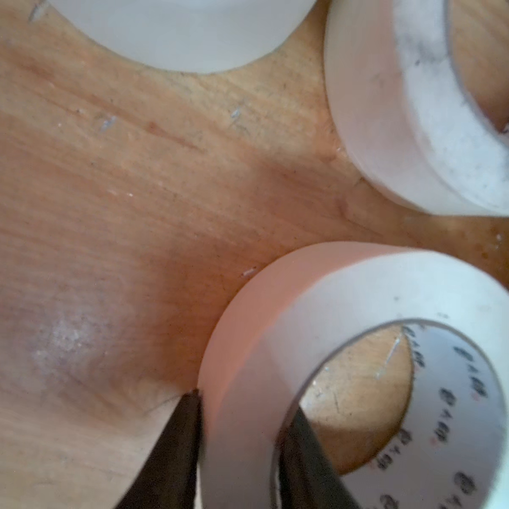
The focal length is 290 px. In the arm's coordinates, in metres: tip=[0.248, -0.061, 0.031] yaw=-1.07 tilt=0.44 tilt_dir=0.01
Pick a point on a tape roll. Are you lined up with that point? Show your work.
Tape roll: pixel (466, 449)
Going straight down, the gripper lands at: (234, 408)
Error right in the image ≈ 0.082 m
Error up in the image ≈ -0.019 m
Image right, in the arm's axes = (cos(yaw), sin(yaw)) = (cos(-1.07), sin(-1.07)) = (0.480, -0.877)
Image up, in the arm's axes = (-sin(yaw), cos(yaw)) = (0.877, 0.480)
Move = error right × image right + error up × image up = 0.082 × (0.480, -0.877) + (-0.019) × (0.877, 0.480) = (0.023, -0.081) m
New position = tip + move = (0.248, -0.061) + (0.023, -0.081) = (0.271, -0.142) m
Distance to move = √(0.023² + (-0.081)²) = 0.084 m
Lined up (within 0.02 m)? 0.084 ≥ 0.02, so no
